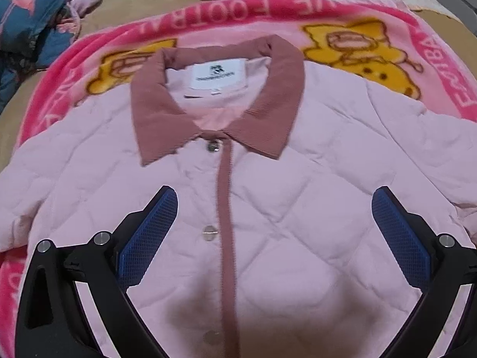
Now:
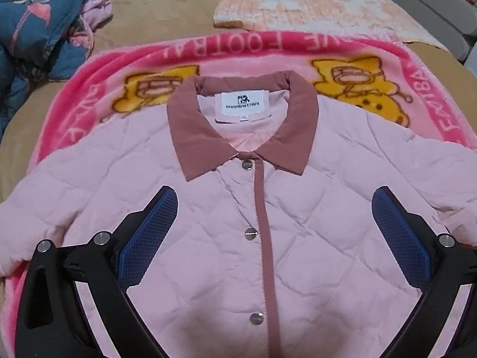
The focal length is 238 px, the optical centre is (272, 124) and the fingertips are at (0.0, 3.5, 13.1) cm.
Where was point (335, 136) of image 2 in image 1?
[325, 110]
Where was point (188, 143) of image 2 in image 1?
[148, 121]
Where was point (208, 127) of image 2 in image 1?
[171, 102]
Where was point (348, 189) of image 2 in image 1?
[339, 178]
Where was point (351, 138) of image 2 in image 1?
[346, 112]
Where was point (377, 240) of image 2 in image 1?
[375, 245]
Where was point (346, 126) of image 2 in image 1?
[340, 98]
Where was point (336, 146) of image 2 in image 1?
[326, 122]
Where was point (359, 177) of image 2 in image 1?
[354, 161]
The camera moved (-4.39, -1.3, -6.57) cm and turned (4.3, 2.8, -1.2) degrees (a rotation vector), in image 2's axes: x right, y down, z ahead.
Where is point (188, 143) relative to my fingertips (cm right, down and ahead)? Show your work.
Match in image 1: (148, 121)
Lens distortion: too large to triangulate
Depth by eye ≈ 31.4 cm
Right of the camera ≈ -11.6 cm
Down from the camera ≈ 2.5 cm
From the fingertips = (right, down, depth) - fingertips = (-11.6, 2.5, 31.4) - (0.0, 3.5, 13.1) = (-11.6, -1.0, 18.3) cm
Between the fingers? no
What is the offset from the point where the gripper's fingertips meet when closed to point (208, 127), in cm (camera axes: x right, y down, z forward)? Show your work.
Match in image 1: (171, 102)
Lens distortion: too large to triangulate
Depth by eye ≈ 32.8 cm
Right of the camera ≈ -9.0 cm
Down from the camera ≈ 0.3 cm
From the fingertips = (right, down, depth) - fingertips = (-9.0, 0.3, 32.8) - (0.0, 3.5, 13.1) = (-9.0, -3.2, 19.7) cm
Between the fingers? no
